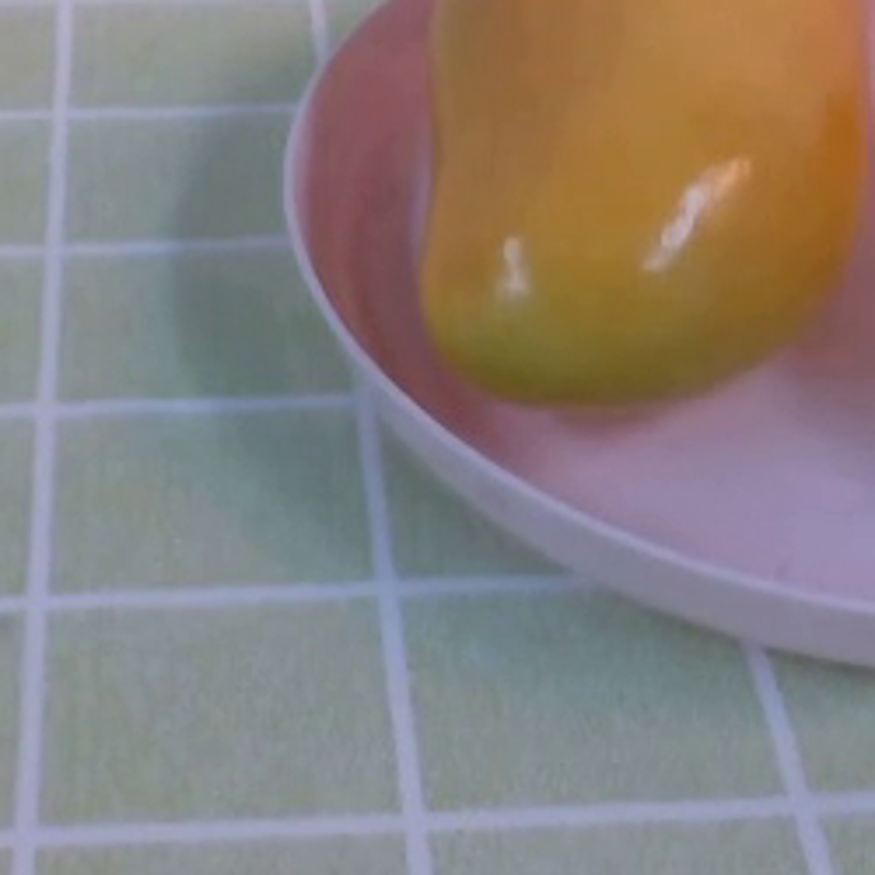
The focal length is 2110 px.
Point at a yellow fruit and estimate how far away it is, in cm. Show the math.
Location: (649, 187)
Edge pixels: (435, 113), (866, 113)
Size in pixels = 866 - 435 = 431 px
Actual size ≈ 6.0 cm
Distance from the camera = focal length · actual size / size in pixels = 2110 · 6.0 / 431 = 29.4 cm
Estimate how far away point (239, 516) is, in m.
0.30
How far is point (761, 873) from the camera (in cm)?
25.3
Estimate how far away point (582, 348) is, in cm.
27.6
